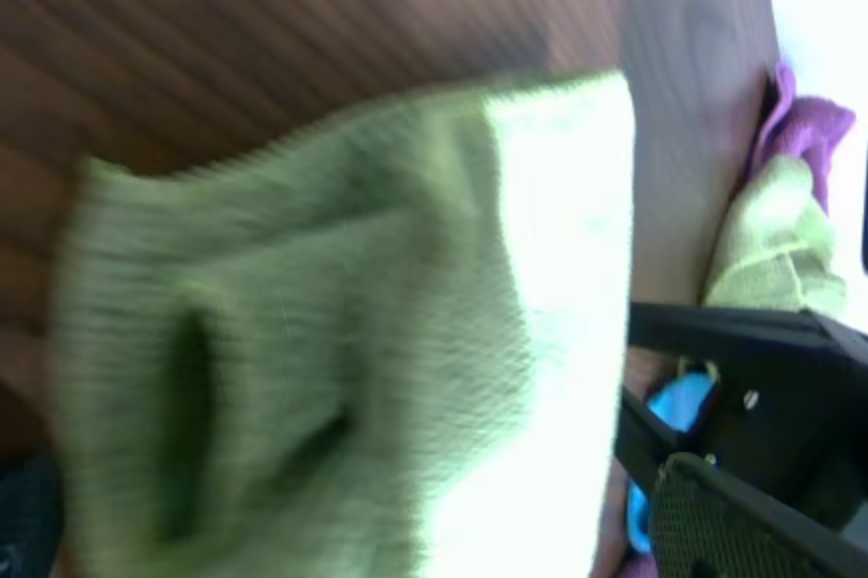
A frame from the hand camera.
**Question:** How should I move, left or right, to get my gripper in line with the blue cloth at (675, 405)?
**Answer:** right

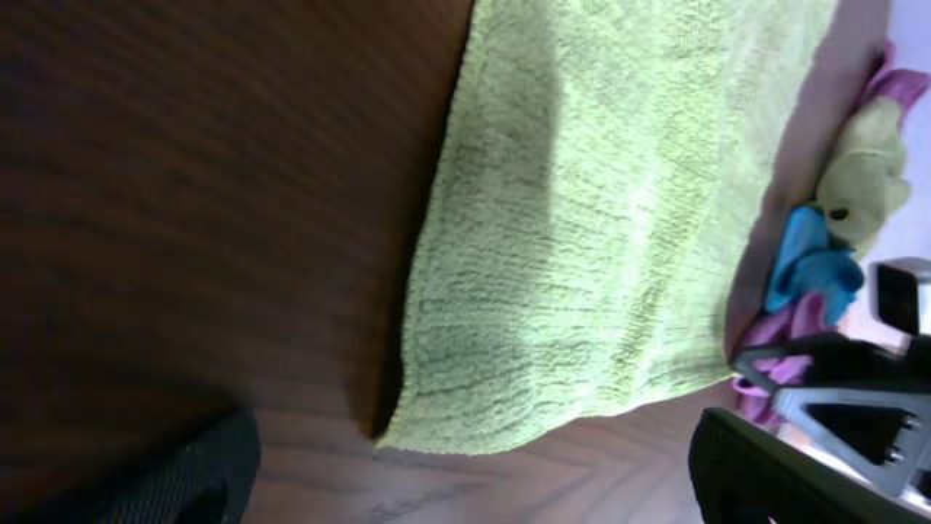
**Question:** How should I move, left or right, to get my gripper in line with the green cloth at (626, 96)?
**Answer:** right

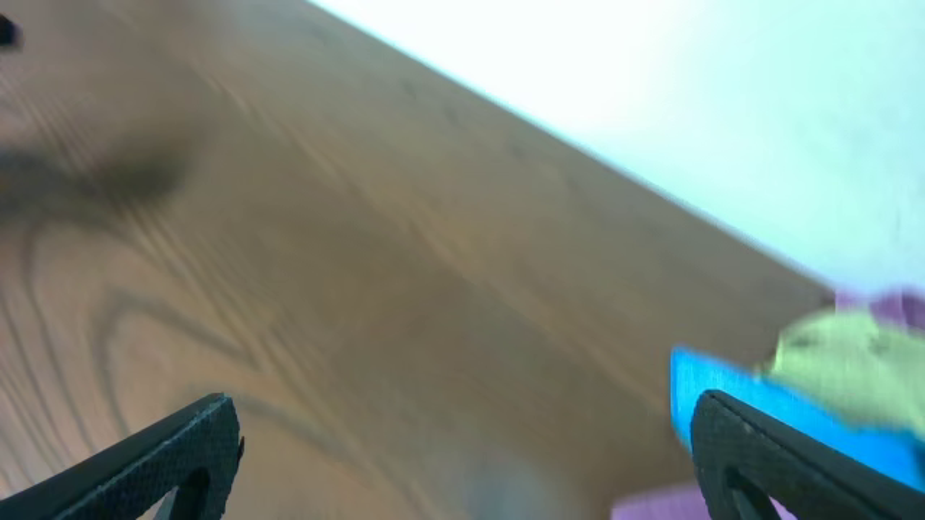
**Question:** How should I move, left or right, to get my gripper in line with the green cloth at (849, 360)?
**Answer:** right

